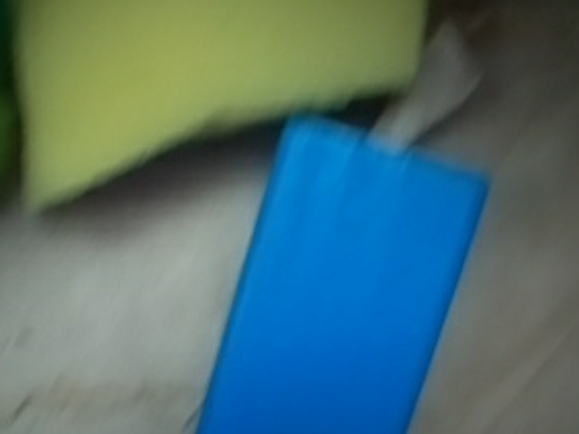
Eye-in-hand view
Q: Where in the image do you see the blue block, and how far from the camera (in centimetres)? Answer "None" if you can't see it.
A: (332, 349), 9.6 cm
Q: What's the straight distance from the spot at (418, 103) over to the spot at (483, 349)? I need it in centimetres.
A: 4.3 cm.
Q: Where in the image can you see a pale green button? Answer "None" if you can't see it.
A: None
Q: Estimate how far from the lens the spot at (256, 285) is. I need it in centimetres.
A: 9.5 cm.
